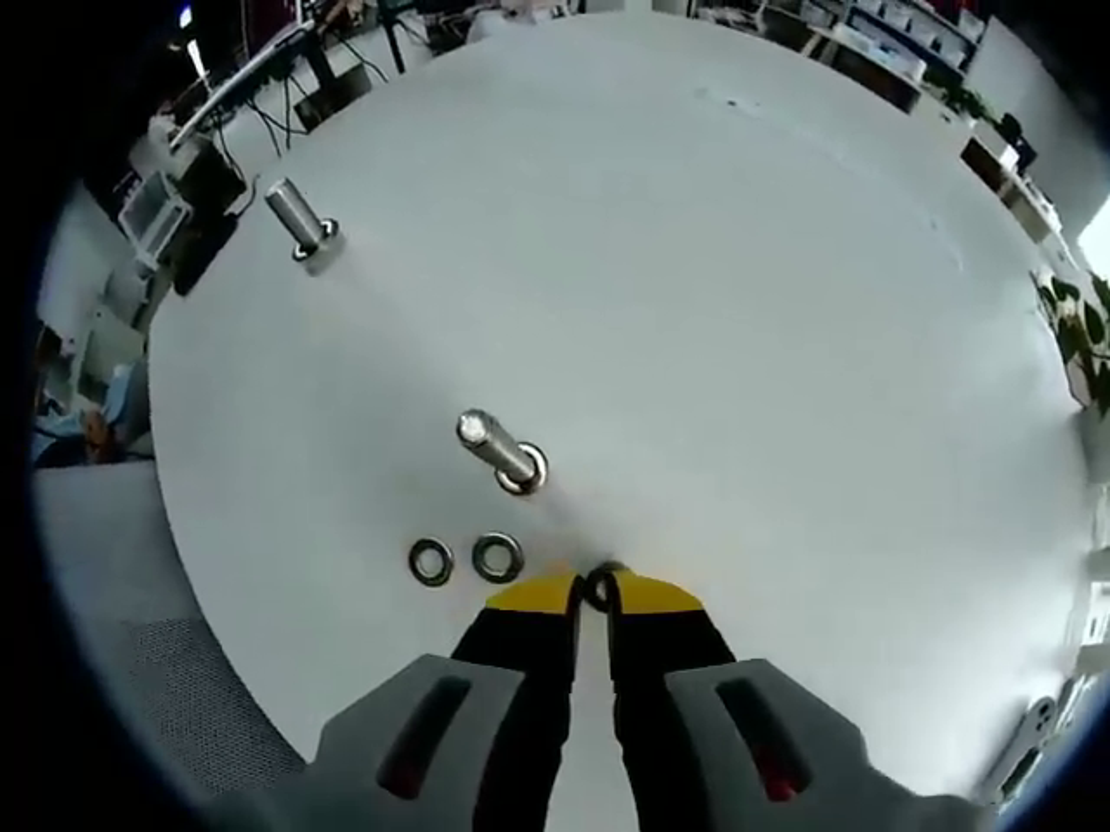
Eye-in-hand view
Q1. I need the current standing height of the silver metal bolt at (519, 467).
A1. 6.0 centimetres

